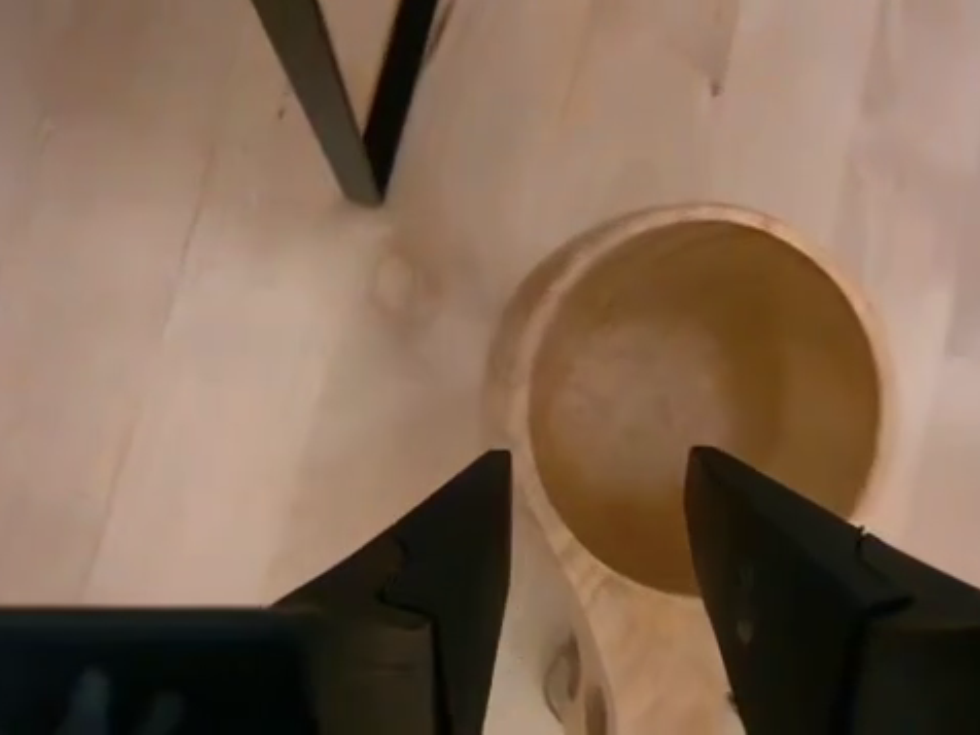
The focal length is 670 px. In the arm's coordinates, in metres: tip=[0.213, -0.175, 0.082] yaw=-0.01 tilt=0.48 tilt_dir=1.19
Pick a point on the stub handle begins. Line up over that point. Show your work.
Stub handle begins: at (556, 550)
Going straight down, the gripper lands at: (556, 477)
Offset right in the image ~ 0.001 m
Offset up in the image ~ -0.016 m
Image right, in the arm's axes = (cos(yaw), sin(yaw)) = (cos(-0.01), sin(-0.01)) = (1.000, -0.010)
Image up, in the arm's axes = (-sin(yaw), cos(yaw)) = (0.010, 1.000)
Move = offset right * image right + offset up * image up = 0.001 * (1.000, -0.010) + (-0.016) * (0.010, 1.000) = (0.001, -0.016) m
Target = tip + move = (0.213, -0.175) + (0.001, -0.016) = (0.214, -0.191) m
Length of the move = sqrt(0.001**2 + (-0.016)**2) = 0.016 m
Lined up before the move (within 0.02 m)? 0.016 < 0.02, so yes
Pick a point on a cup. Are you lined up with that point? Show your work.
Cup: at (698, 386)
Going straight down, the gripper lands at: (556, 477)
Offset right in the image ~ 0.056 m
Offset up in the image ~ 0.023 m
Image right, in the arm's axes = (cos(yaw), sin(yaw)) = (cos(-0.01), sin(-0.01)) = (1.000, -0.010)
Image up, in the arm's axes = (-sin(yaw), cos(yaw)) = (0.010, 1.000)
Move = offset right * image right + offset up * image up = 0.056 * (1.000, -0.010) + 0.023 * (0.010, 1.000) = (0.056, 0.022) m
Target = tip + move = (0.213, -0.175) + (0.056, 0.022) = (0.269, -0.153) m
Length of the move = sqrt(0.056**2 + 0.022**2) = 0.060 m
Lined up (within 0.02 m)? 0.060 >= 0.02, so no
